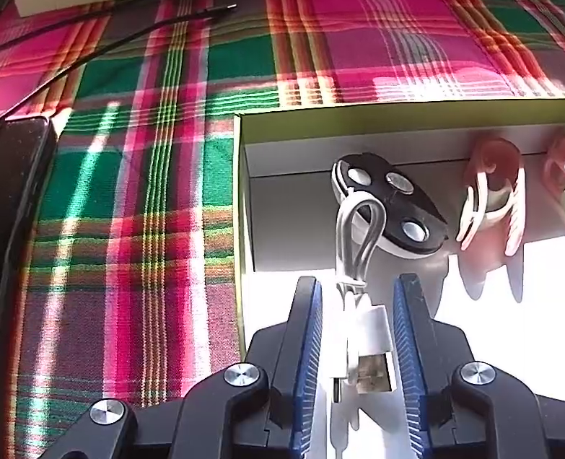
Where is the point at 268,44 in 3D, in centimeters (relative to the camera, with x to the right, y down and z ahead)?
(-1.0, -10.2, 23.3)

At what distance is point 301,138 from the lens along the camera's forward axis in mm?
161

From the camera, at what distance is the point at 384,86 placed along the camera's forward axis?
0.21m

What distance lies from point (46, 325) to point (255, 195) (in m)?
0.10

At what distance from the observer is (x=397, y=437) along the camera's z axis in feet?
0.40

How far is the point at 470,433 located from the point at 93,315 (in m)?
0.13

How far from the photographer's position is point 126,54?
0.24 meters

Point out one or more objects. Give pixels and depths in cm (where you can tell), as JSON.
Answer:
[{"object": "black three-button remote", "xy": [390, 205], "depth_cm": 14.3}, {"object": "shallow white box", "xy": [501, 118], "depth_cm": 16.0}, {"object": "plaid-covered tabletop", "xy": [357, 32], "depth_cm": 23.6}, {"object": "white USB cable", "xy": [361, 263]}]

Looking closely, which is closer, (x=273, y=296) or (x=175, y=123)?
(x=273, y=296)

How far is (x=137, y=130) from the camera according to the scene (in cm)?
20.3

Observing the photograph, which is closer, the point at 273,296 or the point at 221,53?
the point at 273,296

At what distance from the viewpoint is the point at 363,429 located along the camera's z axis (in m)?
0.12

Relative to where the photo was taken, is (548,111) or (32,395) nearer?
(32,395)

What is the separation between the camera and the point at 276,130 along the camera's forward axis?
15.7cm

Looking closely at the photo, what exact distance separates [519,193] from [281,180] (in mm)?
93

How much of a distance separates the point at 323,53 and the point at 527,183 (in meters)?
0.13

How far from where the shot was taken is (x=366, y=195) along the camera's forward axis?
0.13 meters

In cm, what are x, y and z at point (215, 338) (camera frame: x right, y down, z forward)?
(-2.3, 3.7, 14.6)
